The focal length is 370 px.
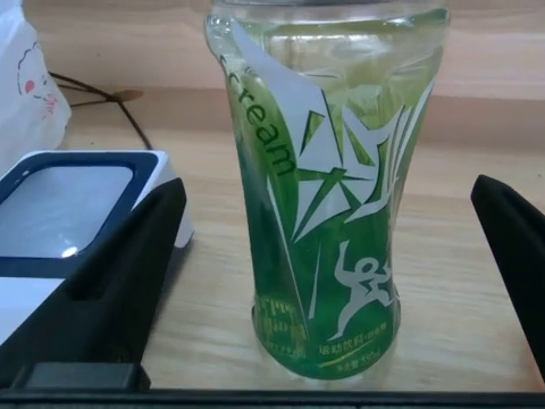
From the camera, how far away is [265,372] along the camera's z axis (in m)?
0.203

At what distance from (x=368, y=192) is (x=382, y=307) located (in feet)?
0.195

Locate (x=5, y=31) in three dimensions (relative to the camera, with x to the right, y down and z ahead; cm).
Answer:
(-20.6, -13.4, 30.3)

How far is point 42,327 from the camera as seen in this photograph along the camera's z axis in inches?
2.85

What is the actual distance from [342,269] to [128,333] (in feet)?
0.224

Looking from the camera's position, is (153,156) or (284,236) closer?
(284,236)

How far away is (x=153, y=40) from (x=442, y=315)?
511 millimetres

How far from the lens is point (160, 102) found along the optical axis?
1.707ft

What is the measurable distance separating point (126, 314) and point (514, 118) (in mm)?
446

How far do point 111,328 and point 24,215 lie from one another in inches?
6.86

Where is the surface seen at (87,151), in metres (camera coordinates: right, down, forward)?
(-0.116, -0.034, 0.244)

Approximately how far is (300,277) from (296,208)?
29mm

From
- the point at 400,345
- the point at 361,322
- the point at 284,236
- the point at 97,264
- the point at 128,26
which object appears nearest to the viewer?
the point at 97,264

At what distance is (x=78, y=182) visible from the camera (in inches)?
9.09

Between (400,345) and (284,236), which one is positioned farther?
(400,345)

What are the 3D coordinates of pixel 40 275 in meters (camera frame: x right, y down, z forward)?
(-0.103, 0.032, 0.175)

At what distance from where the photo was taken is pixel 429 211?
0.937 ft

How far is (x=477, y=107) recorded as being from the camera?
41.8 cm

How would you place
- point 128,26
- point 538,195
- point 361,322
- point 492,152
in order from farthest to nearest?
point 128,26 → point 492,152 → point 538,195 → point 361,322

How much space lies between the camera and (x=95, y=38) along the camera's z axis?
55.5cm

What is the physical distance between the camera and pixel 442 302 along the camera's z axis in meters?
0.222

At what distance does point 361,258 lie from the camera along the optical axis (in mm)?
123
